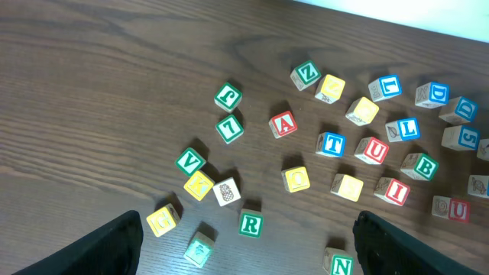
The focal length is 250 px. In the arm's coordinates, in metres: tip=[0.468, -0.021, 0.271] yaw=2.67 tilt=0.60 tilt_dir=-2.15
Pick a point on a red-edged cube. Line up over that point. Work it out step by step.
Red-edged cube: pixel (283, 124)
Going straight down, the gripper lands at: (231, 186)
Gap right in the image ~ 0.071 m
Gap up in the image ~ 0.087 m
Image right, in the arm's axes = (cos(yaw), sin(yaw)) = (cos(2.67), sin(2.67)) = (-0.891, 0.454)
Image up, in the arm's axes = (-sin(yaw), cos(yaw)) = (-0.454, -0.891)
Move = gap right * image right + gap up * image up = 0.071 * (-0.891, 0.454) + 0.087 * (-0.454, -0.891) = (-0.103, -0.045) m
Goal = tip + move = (0.468, -0.021) + (-0.103, -0.045) = (0.365, -0.066) m
Distance to move = sqrt((-0.103)**2 + (-0.045)**2) = 0.112 m
Lined up to begin with (within 0.02 m)? 0.112 >= 0.02, so no
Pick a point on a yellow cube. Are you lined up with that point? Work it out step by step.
Yellow cube: pixel (199, 184)
Going straight down, the gripper lands at: (231, 186)
Gap right in the image ~ -0.043 m
Gap up in the image ~ 0.002 m
Image right, in the arm's axes = (cos(yaw), sin(yaw)) = (cos(2.67), sin(2.67)) = (-0.891, 0.454)
Image up, in the arm's axes = (-sin(yaw), cos(yaw)) = (-0.454, -0.891)
Move = gap right * image right + gap up * image up = -0.043 * (-0.891, 0.454) + 0.002 * (-0.454, -0.891) = (0.037, -0.021) m
Goal = tip + move = (0.468, -0.021) + (0.037, -0.021) = (0.505, -0.042) m
Distance to move = sqrt(0.037**2 + (-0.021)**2) = 0.043 m
Lined up (within 0.02 m)? 0.043 >= 0.02, so no
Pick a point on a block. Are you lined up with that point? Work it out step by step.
Block: pixel (362, 111)
Going straight down, the gripper lands at: (231, 186)
Gap right in the image ~ 0.189 m
Gap up in the image ~ 0.110 m
Image right, in the arm's axes = (cos(yaw), sin(yaw)) = (cos(2.67), sin(2.67)) = (-0.891, 0.454)
Image up, in the arm's axes = (-sin(yaw), cos(yaw)) = (-0.454, -0.891)
Move = gap right * image right + gap up * image up = 0.189 * (-0.891, 0.454) + 0.110 * (-0.454, -0.891) = (-0.218, -0.012) m
Goal = tip + move = (0.468, -0.021) + (-0.218, -0.012) = (0.250, -0.033) m
Distance to move = sqrt((-0.218)**2 + (-0.012)**2) = 0.218 m
Lined up (within 0.02 m)? 0.218 >= 0.02, so no
